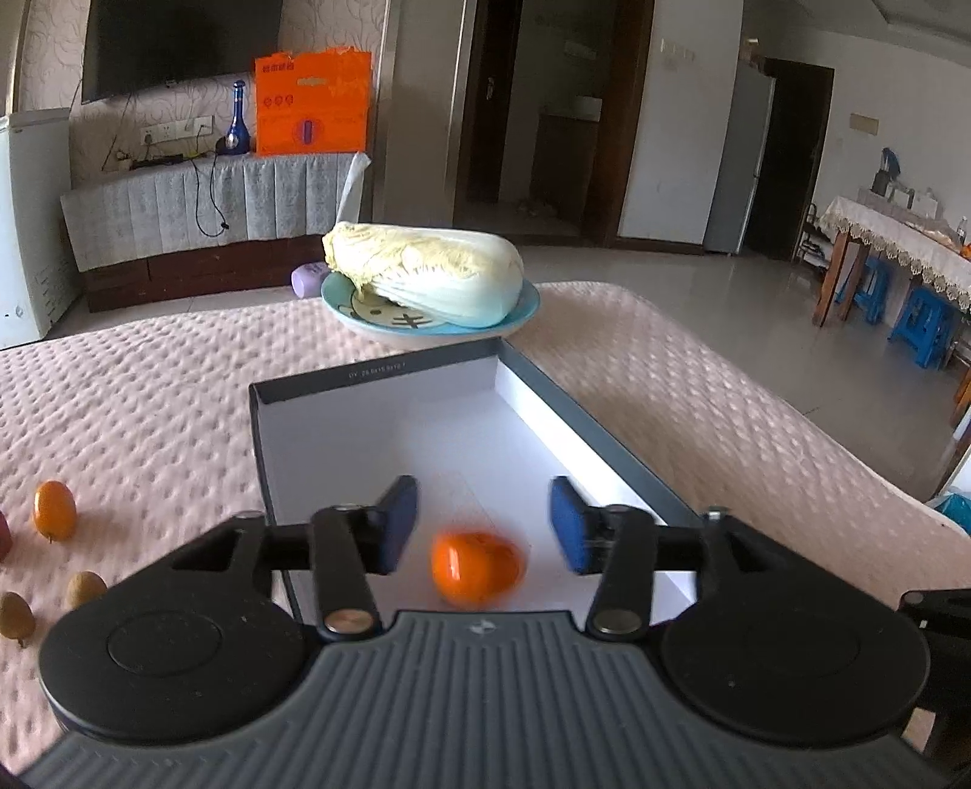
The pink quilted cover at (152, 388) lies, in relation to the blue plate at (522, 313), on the left side of it in the image.
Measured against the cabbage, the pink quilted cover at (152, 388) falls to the left in the image.
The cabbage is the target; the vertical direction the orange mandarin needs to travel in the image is up.
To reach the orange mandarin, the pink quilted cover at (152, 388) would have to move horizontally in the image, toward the right.
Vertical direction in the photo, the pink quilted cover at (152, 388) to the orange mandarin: down.
